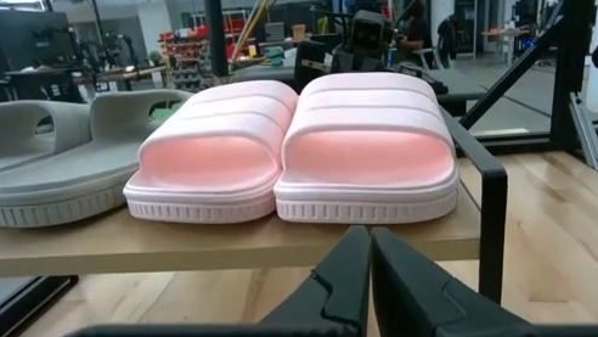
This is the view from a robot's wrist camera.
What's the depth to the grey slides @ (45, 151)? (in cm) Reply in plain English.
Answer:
The distance from the camera to the grey slides @ (45, 151) is 35 centimeters.
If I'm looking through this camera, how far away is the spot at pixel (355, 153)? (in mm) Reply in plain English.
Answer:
Along the camera's viewing axis, the spot at pixel (355, 153) is 218 millimeters out.
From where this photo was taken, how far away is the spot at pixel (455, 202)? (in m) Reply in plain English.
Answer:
Looking through the camera, the spot at pixel (455, 202) is about 0.21 meters away.
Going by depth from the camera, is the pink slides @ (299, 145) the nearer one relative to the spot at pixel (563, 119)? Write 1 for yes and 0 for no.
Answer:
1
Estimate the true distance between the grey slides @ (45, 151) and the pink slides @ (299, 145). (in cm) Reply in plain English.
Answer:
The pink slides @ (299, 145) lies at a distance from the grey slides @ (45, 151) of about 25 centimeters.
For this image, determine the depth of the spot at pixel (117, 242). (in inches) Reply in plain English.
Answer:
The camera sees the spot at pixel (117, 242) at a depth of 9 inches.
